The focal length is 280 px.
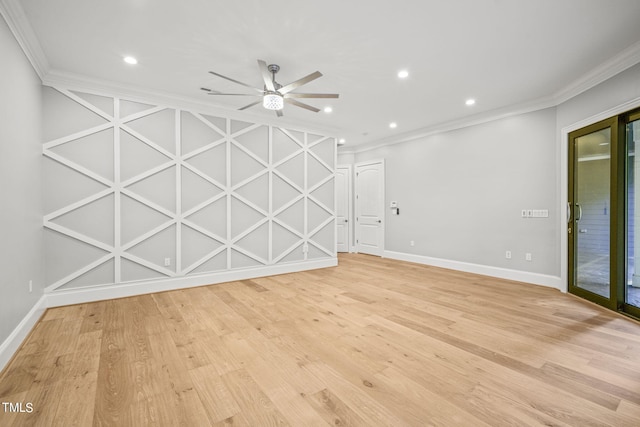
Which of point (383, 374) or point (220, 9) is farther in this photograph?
point (220, 9)

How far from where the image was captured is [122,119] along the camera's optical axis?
3877 millimetres

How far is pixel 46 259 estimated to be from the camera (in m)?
3.44

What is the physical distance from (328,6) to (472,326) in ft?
10.9

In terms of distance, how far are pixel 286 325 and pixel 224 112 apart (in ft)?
11.7

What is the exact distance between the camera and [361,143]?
7422mm

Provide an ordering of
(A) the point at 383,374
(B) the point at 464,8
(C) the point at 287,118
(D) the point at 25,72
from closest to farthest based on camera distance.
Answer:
1. (A) the point at 383,374
2. (B) the point at 464,8
3. (D) the point at 25,72
4. (C) the point at 287,118

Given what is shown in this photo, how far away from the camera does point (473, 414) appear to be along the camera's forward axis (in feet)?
5.28

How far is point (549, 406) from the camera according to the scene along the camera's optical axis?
168 centimetres

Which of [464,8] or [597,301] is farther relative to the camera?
[597,301]

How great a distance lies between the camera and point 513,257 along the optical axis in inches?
189

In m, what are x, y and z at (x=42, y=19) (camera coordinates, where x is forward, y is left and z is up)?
(2.52, 2.51, 1.76)

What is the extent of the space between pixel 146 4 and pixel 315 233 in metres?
4.29

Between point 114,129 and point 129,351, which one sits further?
point 114,129

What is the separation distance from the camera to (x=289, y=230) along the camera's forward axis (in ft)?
17.7

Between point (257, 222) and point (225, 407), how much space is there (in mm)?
3530

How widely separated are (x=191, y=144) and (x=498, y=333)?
15.4ft

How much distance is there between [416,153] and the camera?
6293 mm

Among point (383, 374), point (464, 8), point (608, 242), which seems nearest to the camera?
point (383, 374)

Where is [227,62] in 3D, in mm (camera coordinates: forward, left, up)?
(3262, 1084, 1770)

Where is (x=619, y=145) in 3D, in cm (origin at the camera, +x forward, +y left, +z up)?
(325, -350, 79)

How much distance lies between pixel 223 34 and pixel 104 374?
10.2 ft

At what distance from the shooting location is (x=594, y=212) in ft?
12.0
